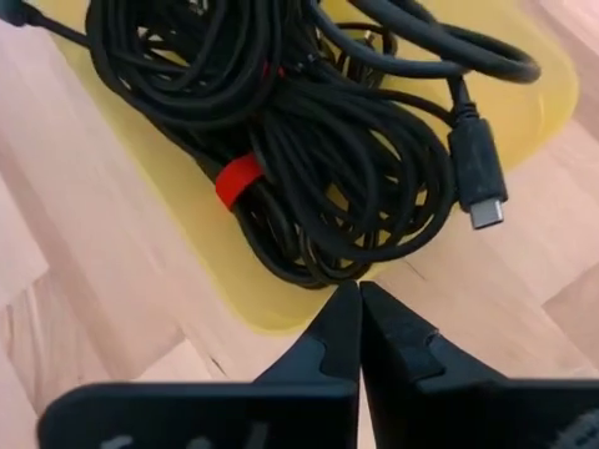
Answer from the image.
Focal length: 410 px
Q1. how far ahead of the gripper tips is the yellow tray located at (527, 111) along its axis
I need it in cm. Tell me briefly.
A1. 9.7 centimetres forward.

Q2. To get my fingers lined up with the yellow tray, which way and how far do I move sideways? I need it in cm. Tell me briefly.
A2. Roughly 8.4 centimetres right.

